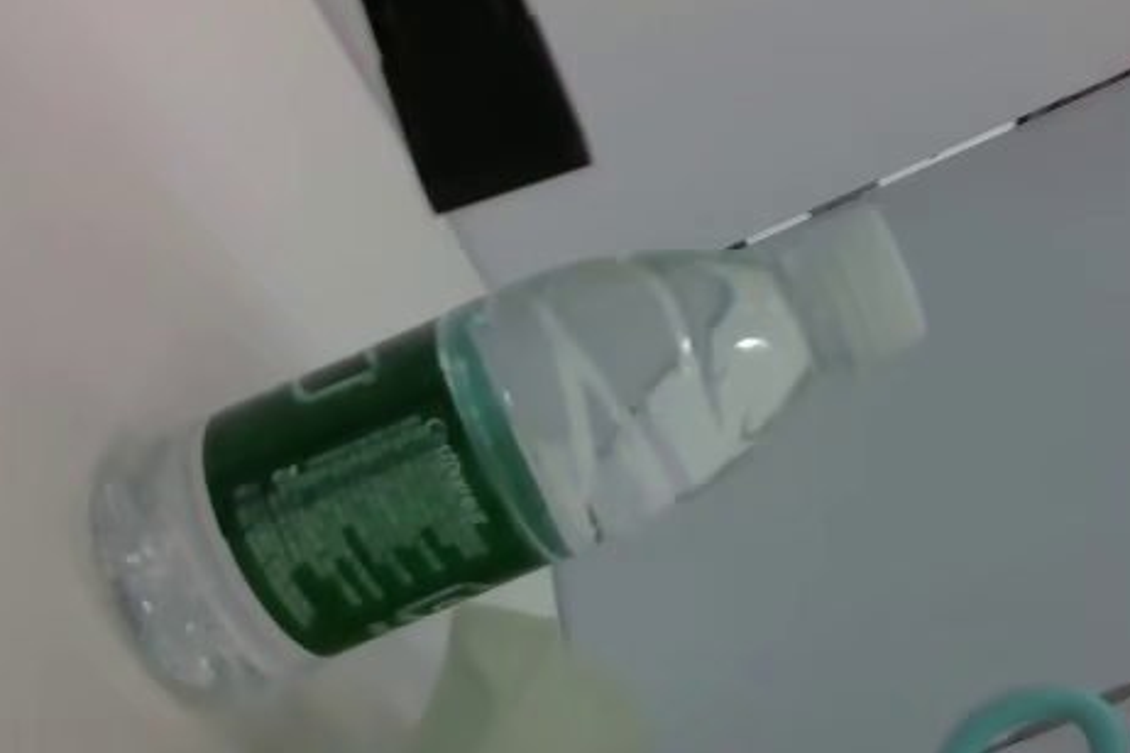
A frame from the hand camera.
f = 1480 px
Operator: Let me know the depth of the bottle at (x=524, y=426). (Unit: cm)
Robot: 29.9 cm
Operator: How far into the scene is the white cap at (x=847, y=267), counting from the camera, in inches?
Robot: 12.1 in
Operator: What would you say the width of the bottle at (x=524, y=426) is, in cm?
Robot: 5.8 cm
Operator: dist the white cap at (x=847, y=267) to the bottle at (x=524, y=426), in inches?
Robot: 2.9 in
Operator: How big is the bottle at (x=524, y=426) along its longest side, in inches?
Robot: 6.9 in
